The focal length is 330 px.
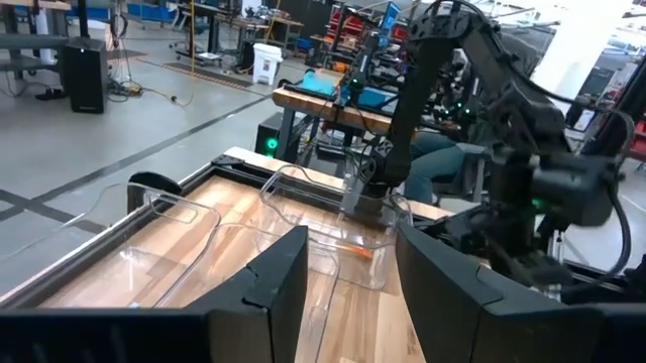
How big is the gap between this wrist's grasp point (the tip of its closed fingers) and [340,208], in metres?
0.632

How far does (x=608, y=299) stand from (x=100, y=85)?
3842mm

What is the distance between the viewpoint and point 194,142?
10.053 feet

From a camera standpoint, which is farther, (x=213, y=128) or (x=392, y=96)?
(x=213, y=128)

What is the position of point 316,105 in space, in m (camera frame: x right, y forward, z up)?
(-0.045, 1.729, 0.416)

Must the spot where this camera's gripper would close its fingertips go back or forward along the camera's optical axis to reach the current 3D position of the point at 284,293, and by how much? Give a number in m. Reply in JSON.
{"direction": "back", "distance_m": 0.041}

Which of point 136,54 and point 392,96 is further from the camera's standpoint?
point 136,54

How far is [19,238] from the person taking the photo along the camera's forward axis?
1.616 meters

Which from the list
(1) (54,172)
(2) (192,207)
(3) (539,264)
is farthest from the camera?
(1) (54,172)

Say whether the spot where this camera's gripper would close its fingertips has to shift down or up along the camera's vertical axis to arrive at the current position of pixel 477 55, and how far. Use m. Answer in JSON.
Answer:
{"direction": "up", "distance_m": 0.204}

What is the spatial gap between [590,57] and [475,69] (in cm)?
530.4

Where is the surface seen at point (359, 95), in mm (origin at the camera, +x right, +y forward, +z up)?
(194, 1819, 494)

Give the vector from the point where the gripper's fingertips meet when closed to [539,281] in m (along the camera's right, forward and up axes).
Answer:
(0.238, 0.265, -0.094)

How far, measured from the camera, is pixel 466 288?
0.211ft

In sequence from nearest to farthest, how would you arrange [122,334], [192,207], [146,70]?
[122,334]
[192,207]
[146,70]

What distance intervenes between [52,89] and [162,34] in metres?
3.562

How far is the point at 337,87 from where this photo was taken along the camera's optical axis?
6.412 feet

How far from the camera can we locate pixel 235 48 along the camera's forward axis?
578.6cm

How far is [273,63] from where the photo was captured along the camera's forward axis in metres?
5.300

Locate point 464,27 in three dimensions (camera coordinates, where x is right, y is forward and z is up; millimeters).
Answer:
(208, 482, 232)

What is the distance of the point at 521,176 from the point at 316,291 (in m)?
0.329

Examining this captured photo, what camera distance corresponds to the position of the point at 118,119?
10.320ft

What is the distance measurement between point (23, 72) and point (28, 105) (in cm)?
75.2

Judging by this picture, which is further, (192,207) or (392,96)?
(392,96)

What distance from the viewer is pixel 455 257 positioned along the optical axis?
8.0cm

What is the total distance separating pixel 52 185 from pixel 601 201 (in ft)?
8.685

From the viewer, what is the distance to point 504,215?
0.421 meters
